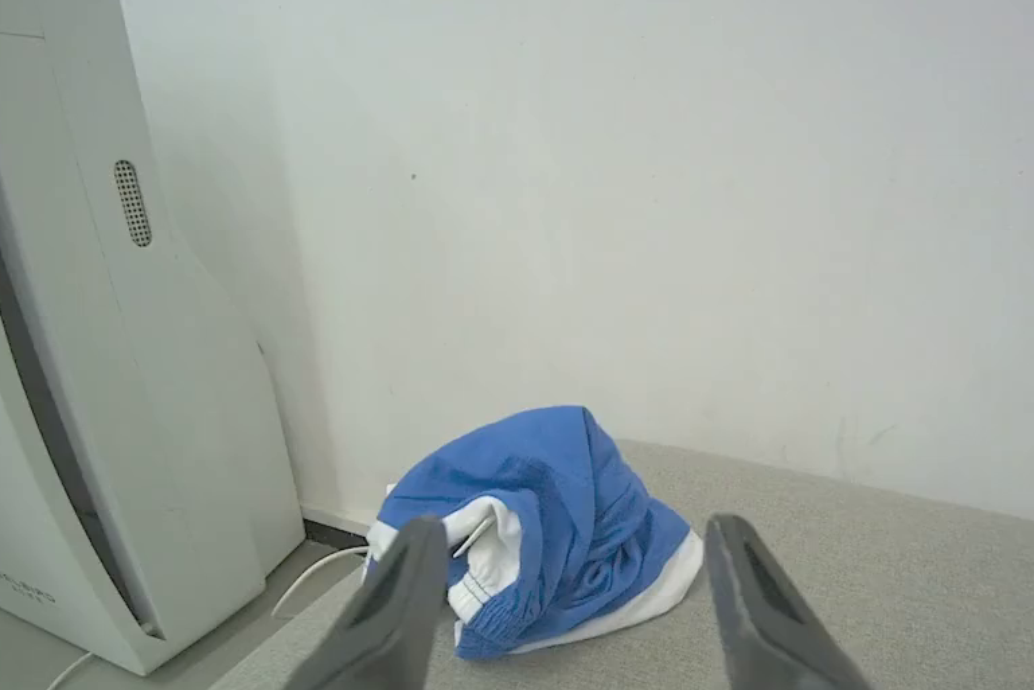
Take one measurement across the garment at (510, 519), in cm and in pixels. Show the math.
Physical size: about 13.3 cm
Opposite edges: (446, 445), (607, 631)
Size in pixels = sqrt((607 - 446)^2 + (631 - 445)^2) = 246 px
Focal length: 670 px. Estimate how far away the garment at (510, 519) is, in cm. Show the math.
Depth = focal length * physical size / size in pixels = 670 * 13.3 / 246 = 36.2 cm
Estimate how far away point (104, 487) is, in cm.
74.5
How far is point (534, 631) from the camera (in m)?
0.334
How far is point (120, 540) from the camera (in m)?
0.786
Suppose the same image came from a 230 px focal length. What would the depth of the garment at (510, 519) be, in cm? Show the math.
Depth = focal length * physical size / size in pixels = 230 * 13.3 / 246 = 12.4 cm
